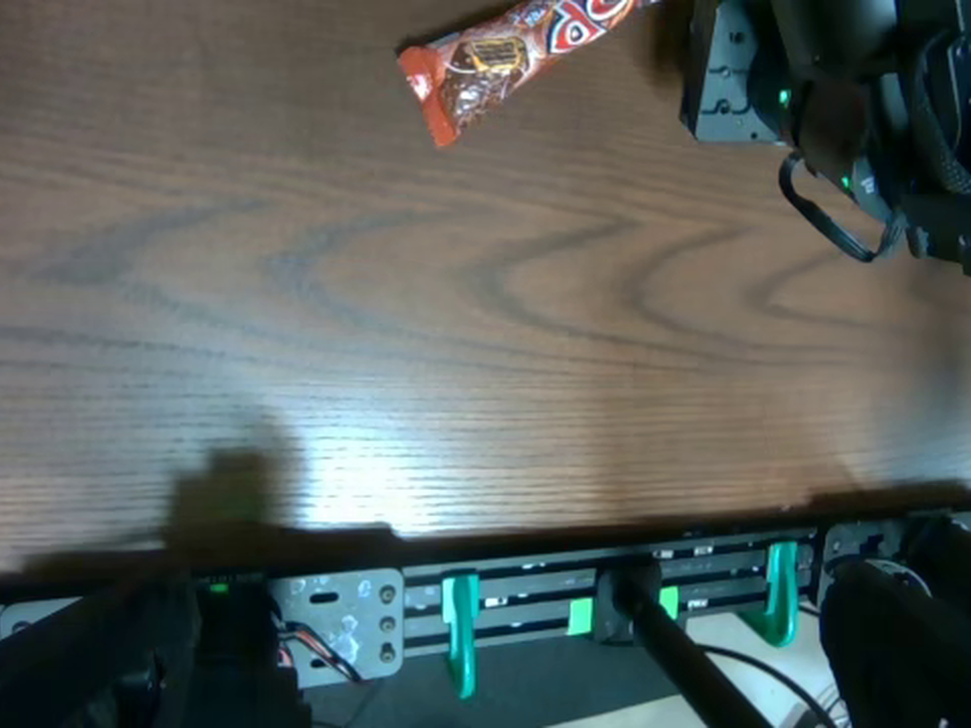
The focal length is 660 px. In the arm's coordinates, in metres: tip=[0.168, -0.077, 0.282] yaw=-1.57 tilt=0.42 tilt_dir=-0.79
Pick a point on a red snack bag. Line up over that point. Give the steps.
Red snack bag: at (466, 71)
Going straight down, the gripper lands at: (347, 343)
Offset right in the image ≈ 0.063 m
Offset up in the image ≈ 0.147 m
Image right, in the arm's axes = (cos(yaw), sin(yaw)) = (cos(-1.57), sin(-1.57)) = (0.001, -1.000)
Image up, in the arm's axes = (-sin(yaw), cos(yaw)) = (1.000, 0.001)
Move = offset right · image right + offset up · image up = 0.063 · (0.001, -1.000) + 0.147 · (1.000, 0.001) = (0.147, -0.063) m
Target = tip + move = (0.168, -0.077) + (0.147, -0.063) = (0.315, -0.140) m
Length of the move = √(0.147² + (-0.063)²) = 0.160 m
Lined up to begin with (within 0.02 m)? 0.160 ≥ 0.02, so no
